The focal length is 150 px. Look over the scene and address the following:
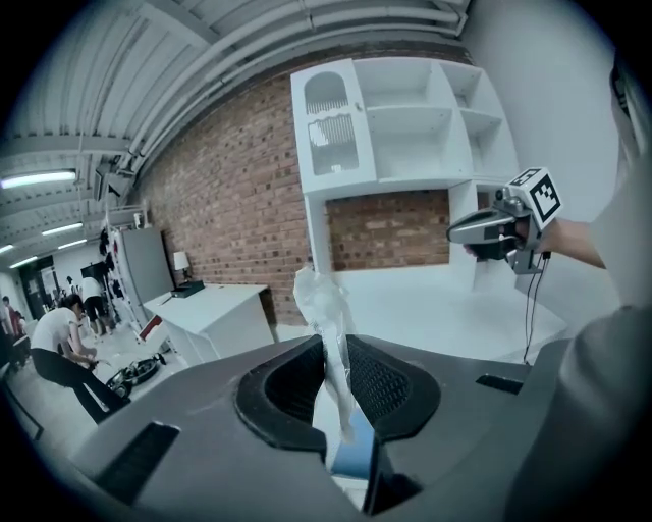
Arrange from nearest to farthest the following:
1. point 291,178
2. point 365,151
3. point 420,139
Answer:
point 365,151 → point 420,139 → point 291,178

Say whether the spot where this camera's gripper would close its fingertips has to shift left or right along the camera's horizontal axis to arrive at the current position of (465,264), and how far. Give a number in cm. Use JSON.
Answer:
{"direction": "right", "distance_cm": 62.3}

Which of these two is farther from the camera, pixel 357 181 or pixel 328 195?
pixel 328 195

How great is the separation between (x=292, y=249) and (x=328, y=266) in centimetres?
30.7

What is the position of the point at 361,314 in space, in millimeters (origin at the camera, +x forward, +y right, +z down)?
(931, 201, 342)

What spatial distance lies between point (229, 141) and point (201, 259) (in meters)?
1.107

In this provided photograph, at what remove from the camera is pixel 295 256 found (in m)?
1.035

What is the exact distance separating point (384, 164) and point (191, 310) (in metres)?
1.446

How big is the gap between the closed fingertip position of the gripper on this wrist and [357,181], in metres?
0.565

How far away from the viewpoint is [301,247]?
1.010m

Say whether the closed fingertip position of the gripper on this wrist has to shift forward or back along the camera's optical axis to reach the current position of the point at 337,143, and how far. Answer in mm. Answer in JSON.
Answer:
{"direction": "forward", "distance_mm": 413}

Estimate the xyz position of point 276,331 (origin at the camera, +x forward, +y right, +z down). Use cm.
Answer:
(121.7, -45.0, 61.4)

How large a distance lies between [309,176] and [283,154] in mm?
507

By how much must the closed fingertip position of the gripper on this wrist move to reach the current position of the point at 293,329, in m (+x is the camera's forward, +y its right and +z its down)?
(1.075, -0.296, 0.517)

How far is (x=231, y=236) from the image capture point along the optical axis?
1.111 m

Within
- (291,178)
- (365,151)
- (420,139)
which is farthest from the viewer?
(291,178)

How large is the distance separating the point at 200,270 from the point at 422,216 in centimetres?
196.1

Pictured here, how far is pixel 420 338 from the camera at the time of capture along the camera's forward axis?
34.20 inches

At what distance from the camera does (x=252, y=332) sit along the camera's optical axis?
93.1 centimetres

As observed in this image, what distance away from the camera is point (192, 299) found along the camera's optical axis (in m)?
0.949

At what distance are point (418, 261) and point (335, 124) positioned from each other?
0.839m

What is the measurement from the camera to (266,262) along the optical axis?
43.24 inches

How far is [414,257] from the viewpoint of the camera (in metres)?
0.867

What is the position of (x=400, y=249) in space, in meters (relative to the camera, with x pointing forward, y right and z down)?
(0.874, 0.429, -0.066)

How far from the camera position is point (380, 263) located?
0.922 metres

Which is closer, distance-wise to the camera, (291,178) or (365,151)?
(365,151)

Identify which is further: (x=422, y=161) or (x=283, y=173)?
(x=283, y=173)
